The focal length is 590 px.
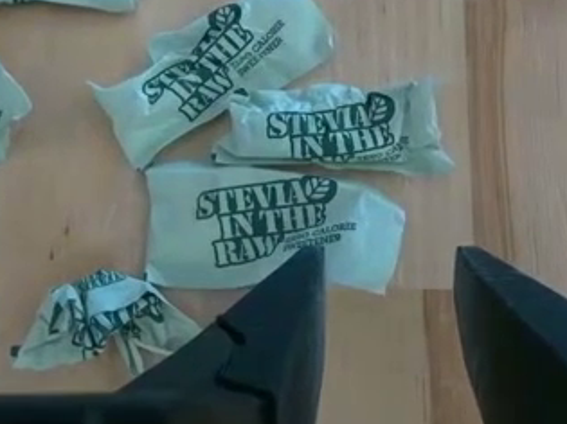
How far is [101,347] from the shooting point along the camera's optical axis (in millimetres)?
133

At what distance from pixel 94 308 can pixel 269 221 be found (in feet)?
0.137

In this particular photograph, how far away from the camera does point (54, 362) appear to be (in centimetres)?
13.5

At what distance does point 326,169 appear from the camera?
143 millimetres

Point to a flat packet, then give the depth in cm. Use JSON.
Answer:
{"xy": [274, 223], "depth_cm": 13.8}

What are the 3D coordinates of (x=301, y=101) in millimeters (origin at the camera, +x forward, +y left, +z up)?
(141, -5, 27)

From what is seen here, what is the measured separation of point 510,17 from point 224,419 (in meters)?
0.144

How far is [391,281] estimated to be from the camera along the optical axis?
0.141 meters

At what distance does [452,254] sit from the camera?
0.141m

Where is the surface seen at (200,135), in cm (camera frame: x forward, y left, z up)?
(14.8, 2.0, 1.9)

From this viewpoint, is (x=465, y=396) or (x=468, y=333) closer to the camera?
(x=468, y=333)

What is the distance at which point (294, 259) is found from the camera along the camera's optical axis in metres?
0.100

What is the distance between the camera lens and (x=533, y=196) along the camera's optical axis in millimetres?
143

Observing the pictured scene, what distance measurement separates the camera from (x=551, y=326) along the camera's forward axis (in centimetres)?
7.3

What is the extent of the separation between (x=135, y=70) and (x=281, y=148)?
0.147 feet

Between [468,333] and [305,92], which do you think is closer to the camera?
[468,333]

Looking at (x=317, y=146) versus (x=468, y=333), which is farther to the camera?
(x=317, y=146)

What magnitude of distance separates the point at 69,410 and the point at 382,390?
111 millimetres
